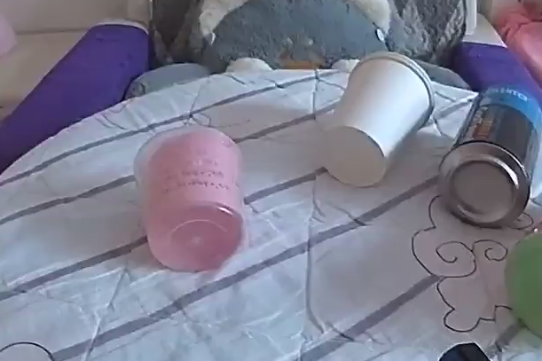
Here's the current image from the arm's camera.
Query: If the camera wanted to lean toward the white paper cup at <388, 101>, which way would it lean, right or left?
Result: right
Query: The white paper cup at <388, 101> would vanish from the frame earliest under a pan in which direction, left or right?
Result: left
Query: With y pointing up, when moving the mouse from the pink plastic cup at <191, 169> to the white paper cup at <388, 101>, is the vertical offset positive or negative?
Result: positive
